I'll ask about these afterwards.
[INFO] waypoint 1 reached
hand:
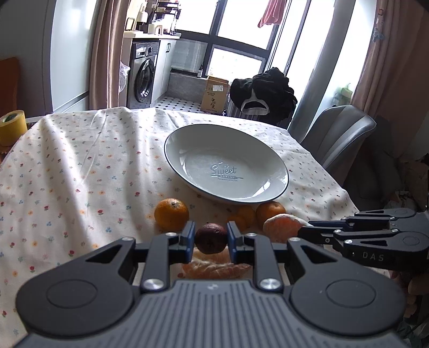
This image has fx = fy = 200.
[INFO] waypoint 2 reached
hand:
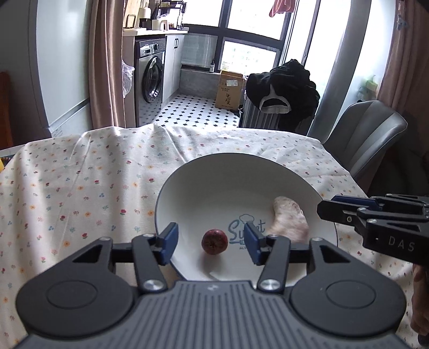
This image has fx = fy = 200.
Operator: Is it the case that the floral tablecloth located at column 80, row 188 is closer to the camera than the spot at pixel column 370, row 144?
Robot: Yes.
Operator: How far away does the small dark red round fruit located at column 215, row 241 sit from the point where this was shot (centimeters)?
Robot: 18.9 cm.
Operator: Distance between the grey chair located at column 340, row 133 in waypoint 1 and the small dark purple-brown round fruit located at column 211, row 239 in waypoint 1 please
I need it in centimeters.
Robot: 119.5 cm.
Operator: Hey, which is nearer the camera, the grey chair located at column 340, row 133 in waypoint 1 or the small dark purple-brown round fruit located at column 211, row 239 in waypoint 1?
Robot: The small dark purple-brown round fruit.
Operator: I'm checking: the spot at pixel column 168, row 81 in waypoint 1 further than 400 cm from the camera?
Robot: No.
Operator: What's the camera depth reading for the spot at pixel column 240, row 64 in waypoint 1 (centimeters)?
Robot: 251.1 cm.
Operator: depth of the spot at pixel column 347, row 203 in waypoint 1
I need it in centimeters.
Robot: 36.7 cm.
